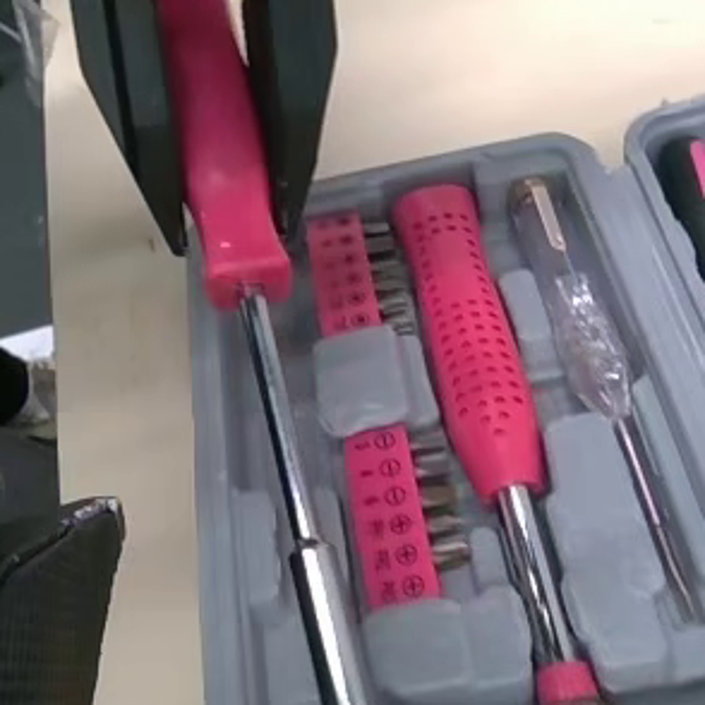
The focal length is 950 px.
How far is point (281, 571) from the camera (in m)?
0.213
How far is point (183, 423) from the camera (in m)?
0.255
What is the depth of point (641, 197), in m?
0.256
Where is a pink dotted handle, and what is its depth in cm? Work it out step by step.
Position in the image: (475, 360)
Endpoints: (429, 353), (512, 331)
Size in the image = sqrt((512 - 429)^2 + (353 - 331)^2) = 86 px
True size: about 2.1 cm
Depth = focal length * true size / size in the image = 950 * 2.1 / 86 = 23.2 cm
